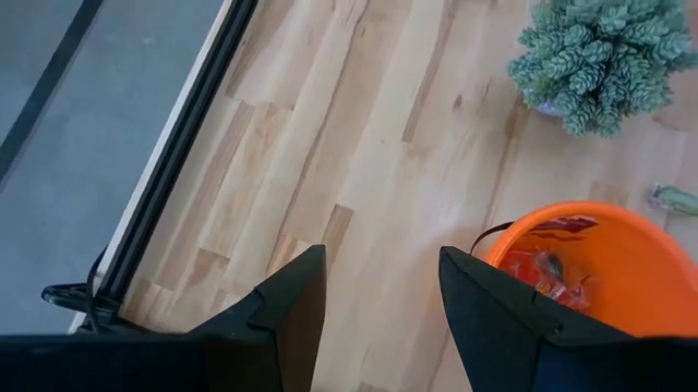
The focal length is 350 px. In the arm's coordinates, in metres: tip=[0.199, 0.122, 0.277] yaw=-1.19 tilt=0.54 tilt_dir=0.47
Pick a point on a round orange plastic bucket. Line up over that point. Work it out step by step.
Round orange plastic bucket: at (644, 292)
Spot straight below the gripper: (377, 266)
Offset right in the image ≈ 0.220 m
Offset up in the image ≈ -0.023 m
Image right, in the arm's axes = (cos(yaw), sin(yaw)) = (cos(-1.19), sin(-1.19)) = (0.372, -0.928)
Image up, in the arm's axes = (-sin(yaw), cos(yaw)) = (0.928, 0.372)
Move = offset right * image right + offset up * image up = 0.220 * (0.372, -0.928) + (-0.023) * (0.928, 0.372) = (0.060, -0.213) m
New position = tip + move = (0.199, 0.122) + (0.060, -0.213) = (0.259, -0.091) m
Length of the move = sqrt(0.060^2 + (-0.213)^2) = 0.221 m
Lined up already (within 0.02 m)? 0.221 >= 0.02, so no
